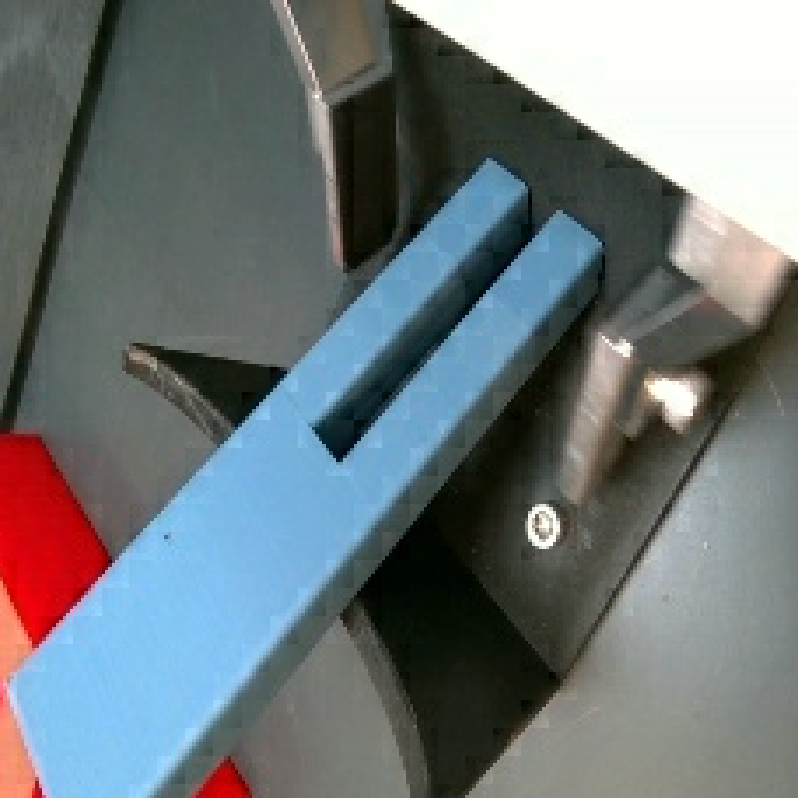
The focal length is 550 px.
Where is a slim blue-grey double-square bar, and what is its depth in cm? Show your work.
Pixel: (127, 708)
Opposite edges: (214, 455), (365, 580)
Size in the image = sqrt((365 - 214)^2 + (580 - 455)^2) = 196 px
Real size ≈ 4.2 cm
Depth = focal length * real size / size in the image = 550 * 4.2 / 196 = 11.8 cm
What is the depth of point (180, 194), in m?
0.26
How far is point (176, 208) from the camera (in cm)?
26.1
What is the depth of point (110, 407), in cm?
29.1
